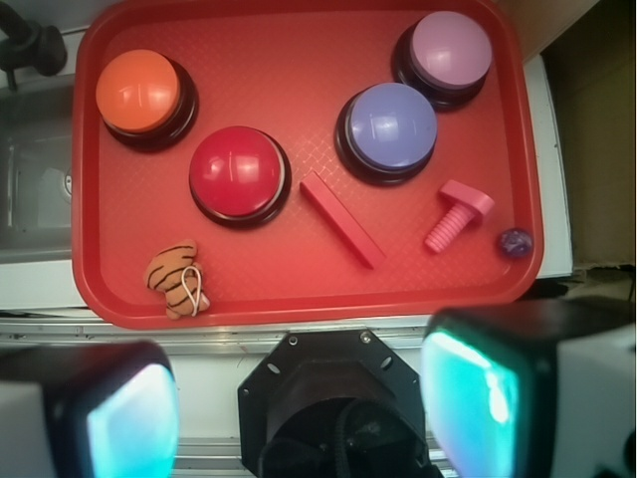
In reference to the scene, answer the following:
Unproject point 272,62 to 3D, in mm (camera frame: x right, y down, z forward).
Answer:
(-28, -168, 298)

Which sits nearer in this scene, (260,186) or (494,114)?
(260,186)

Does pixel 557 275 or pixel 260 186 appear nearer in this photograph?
pixel 260 186

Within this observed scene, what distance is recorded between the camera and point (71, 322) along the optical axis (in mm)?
295

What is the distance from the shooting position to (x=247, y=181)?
26.1cm

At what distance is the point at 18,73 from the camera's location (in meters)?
0.304

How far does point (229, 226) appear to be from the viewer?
29.0 cm

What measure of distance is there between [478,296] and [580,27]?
273 millimetres

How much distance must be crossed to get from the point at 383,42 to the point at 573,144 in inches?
8.31

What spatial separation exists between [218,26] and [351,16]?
0.416 ft

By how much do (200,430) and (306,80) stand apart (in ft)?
1.099

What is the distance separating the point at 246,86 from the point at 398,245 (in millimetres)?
201

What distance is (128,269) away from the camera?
0.953ft

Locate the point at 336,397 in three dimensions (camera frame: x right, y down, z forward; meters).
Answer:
(0.022, 0.097, 0.203)

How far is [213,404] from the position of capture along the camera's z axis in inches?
11.52

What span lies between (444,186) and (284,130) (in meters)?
0.150

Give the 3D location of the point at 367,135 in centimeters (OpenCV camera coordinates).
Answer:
(5.2, -8.7, 26.3)

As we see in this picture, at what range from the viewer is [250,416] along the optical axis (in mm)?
268

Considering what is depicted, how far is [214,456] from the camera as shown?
11.36 inches

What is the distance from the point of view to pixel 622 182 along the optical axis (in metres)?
0.254

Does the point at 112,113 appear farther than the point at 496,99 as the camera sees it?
No
